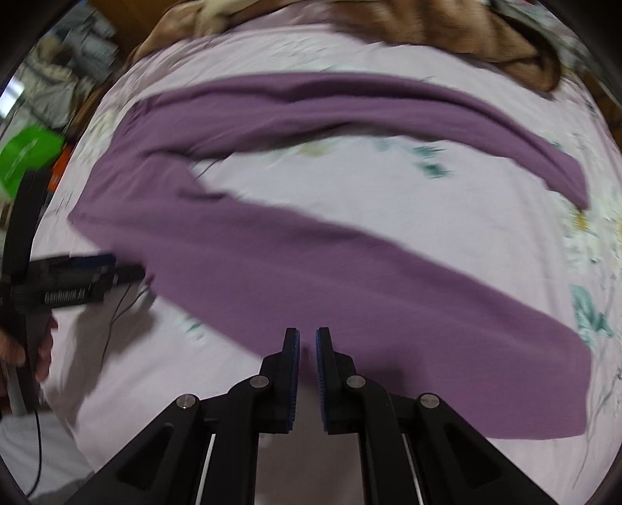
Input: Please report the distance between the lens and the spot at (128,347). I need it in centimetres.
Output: Close to 19.4 centimetres.
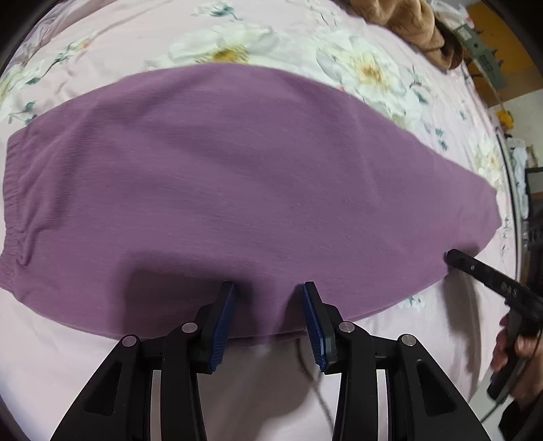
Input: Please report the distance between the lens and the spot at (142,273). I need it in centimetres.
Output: Close to 10.0 centimetres.
